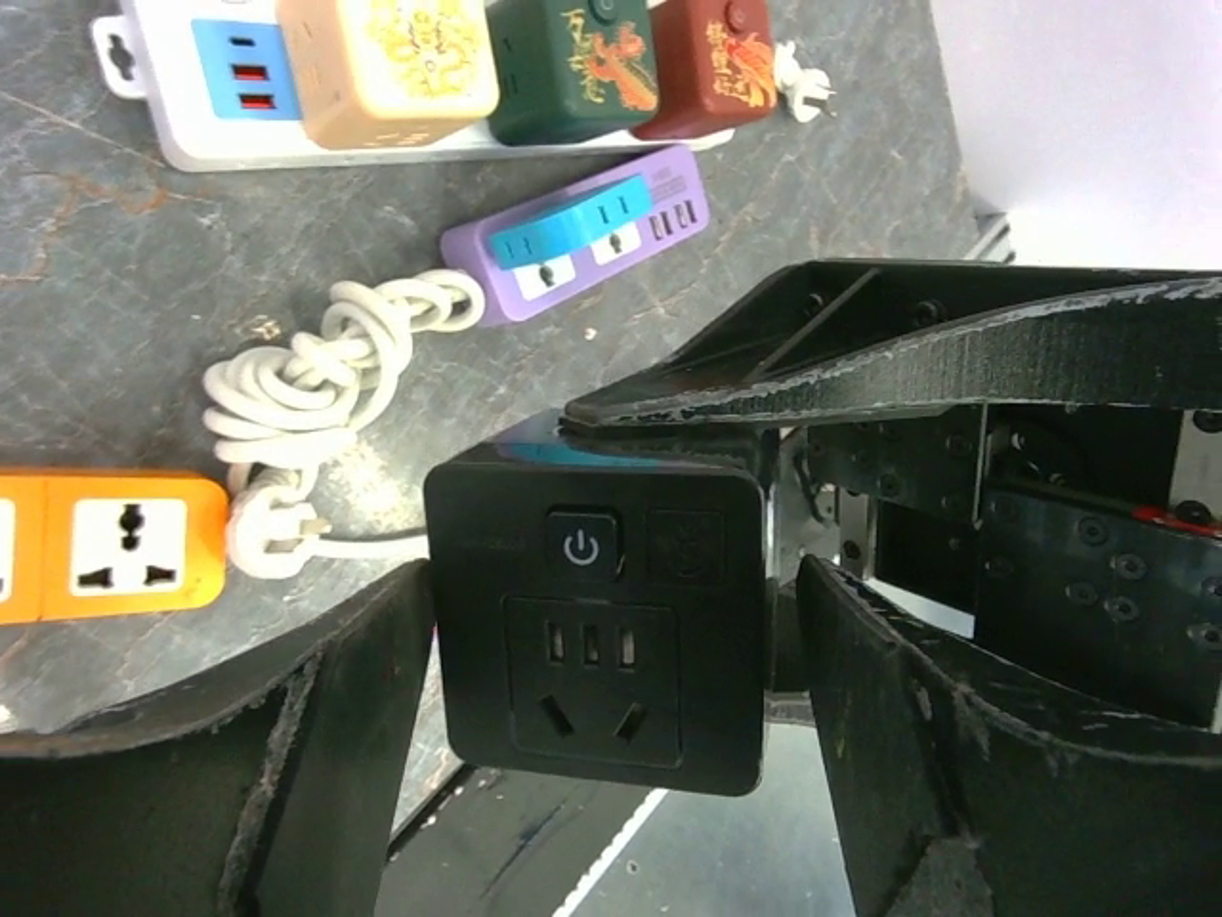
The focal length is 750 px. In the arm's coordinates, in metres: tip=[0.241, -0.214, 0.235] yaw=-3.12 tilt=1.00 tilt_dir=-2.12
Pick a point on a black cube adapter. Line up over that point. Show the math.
Black cube adapter: at (600, 593)
Where the gripper would land: (613, 554)
Error right in the image ≈ -0.015 m
Error up in the image ≈ -0.002 m
Image right, in the arm's axes = (cos(yaw), sin(yaw)) = (cos(-3.12), sin(-3.12)) = (-1.000, -0.022)
Image up, in the arm's axes = (-sin(yaw), cos(yaw)) = (0.022, -1.000)
Move = error right × image right + error up × image up = -0.015 × (-1.000, -0.022) + (-0.002) × (0.022, -1.000) = (0.015, 0.002) m
Target = tip + move = (0.241, -0.214) + (0.015, 0.002) = (0.256, -0.212) m
Distance to move = √(0.015² + 0.002²) = 0.015 m
Lined up to begin with (within 0.02 m)? 0.015 < 0.02, so yes
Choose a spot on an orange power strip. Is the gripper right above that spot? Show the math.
Orange power strip: at (96, 543)
Where the gripper would land: (613, 554)
Error right in the image ≈ -0.071 m
Error up in the image ≈ -0.018 m
Image right, in the arm's axes = (cos(yaw), sin(yaw)) = (cos(-3.12), sin(-3.12)) = (-1.000, -0.022)
Image up, in the arm's axes = (-sin(yaw), cos(yaw)) = (0.022, -1.000)
Move = error right × image right + error up × image up = -0.071 × (-1.000, -0.022) + (-0.018) × (0.022, -1.000) = (0.071, 0.020) m
Target = tip + move = (0.241, -0.214) + (0.071, 0.020) = (0.312, -0.194) m
Distance to move = √(0.071² + 0.020²) = 0.074 m
Lined up (within 0.02 m)? 0.074 ≥ 0.02, so no
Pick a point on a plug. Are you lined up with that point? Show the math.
Plug: at (392, 75)
Where the gripper would land: (613, 554)
Error right in the image ≈ 0.015 m (measured parallel to the ground, though from here the point appears left of the landing spot)
Error up in the image ≈ 0.139 m
Image right, in the arm's axes = (cos(yaw), sin(yaw)) = (cos(-3.12), sin(-3.12)) = (-1.000, -0.022)
Image up, in the arm's axes = (-sin(yaw), cos(yaw)) = (0.022, -1.000)
Move = error right × image right + error up × image up = 0.015 × (-1.000, -0.022) + 0.139 × (0.022, -1.000) = (-0.012, -0.139) m
Target = tip + move = (0.241, -0.214) + (-0.012, -0.139) = (0.229, -0.353) m
Distance to move = √((-0.012)² + (-0.139)²) = 0.140 m
Lined up (within 0.02 m)? 0.140 ≥ 0.02, so no
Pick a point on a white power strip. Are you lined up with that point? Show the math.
White power strip: at (201, 142)
Where the gripper would land: (613, 554)
Error right in the image ≈ -0.032 m
Error up in the image ≈ 0.123 m
Image right, in the arm's axes = (cos(yaw), sin(yaw)) = (cos(-3.12), sin(-3.12)) = (-1.000, -0.022)
Image up, in the arm's axes = (-sin(yaw), cos(yaw)) = (0.022, -1.000)
Move = error right × image right + error up × image up = -0.032 × (-1.000, -0.022) + 0.123 × (0.022, -1.000) = (0.035, -0.122) m
Target = tip + move = (0.241, -0.214) + (0.035, -0.122) = (0.276, -0.336) m
Distance to move = √(0.035² + (-0.122)²) = 0.127 m
Lined up (within 0.02 m)? 0.127 ≥ 0.02, so no
